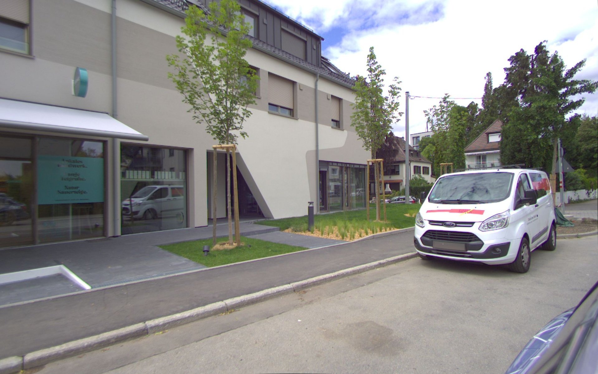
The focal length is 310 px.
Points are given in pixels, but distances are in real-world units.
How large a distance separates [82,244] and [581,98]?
16.1m

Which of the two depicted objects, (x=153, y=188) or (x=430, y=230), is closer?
(x=430, y=230)

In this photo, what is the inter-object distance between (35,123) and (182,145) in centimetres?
508

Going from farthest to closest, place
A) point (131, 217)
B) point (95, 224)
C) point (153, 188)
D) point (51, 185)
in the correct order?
point (153, 188) → point (131, 217) → point (95, 224) → point (51, 185)

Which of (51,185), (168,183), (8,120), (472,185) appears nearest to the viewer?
(8,120)

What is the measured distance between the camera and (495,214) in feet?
18.4

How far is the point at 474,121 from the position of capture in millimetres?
72312

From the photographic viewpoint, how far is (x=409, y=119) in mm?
23718

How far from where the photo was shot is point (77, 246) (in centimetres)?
738

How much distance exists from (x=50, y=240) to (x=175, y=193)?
13.9 feet

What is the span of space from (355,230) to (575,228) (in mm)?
7299

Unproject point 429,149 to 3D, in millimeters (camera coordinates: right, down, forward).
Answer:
(33418, -8262, 77162)

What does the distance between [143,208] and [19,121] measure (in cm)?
1258

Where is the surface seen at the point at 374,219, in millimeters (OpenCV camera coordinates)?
(2903, 1273, 11249)

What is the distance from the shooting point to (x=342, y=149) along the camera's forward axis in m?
17.3

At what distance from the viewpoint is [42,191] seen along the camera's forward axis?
7.78 m

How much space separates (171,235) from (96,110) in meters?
3.85

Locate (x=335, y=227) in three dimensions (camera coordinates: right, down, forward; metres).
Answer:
(1.39, 1.46, 10.67)

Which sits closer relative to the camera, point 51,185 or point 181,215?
point 51,185

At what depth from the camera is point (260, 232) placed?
10.0 metres

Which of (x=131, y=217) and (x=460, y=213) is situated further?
(x=131, y=217)

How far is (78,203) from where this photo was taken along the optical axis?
30.7 ft

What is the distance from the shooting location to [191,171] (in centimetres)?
1079
